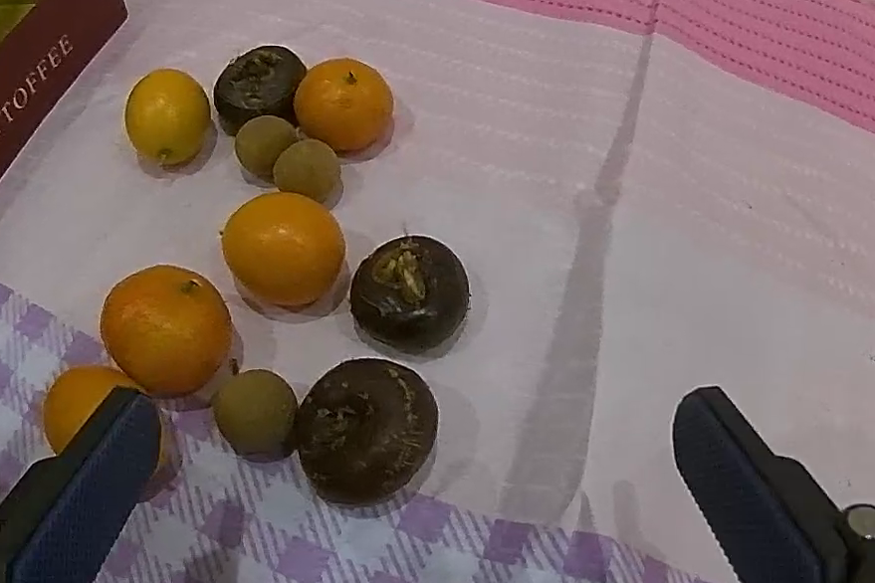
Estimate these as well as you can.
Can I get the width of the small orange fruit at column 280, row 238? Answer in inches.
Approx. 1.6in
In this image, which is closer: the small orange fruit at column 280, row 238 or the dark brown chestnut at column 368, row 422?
The dark brown chestnut
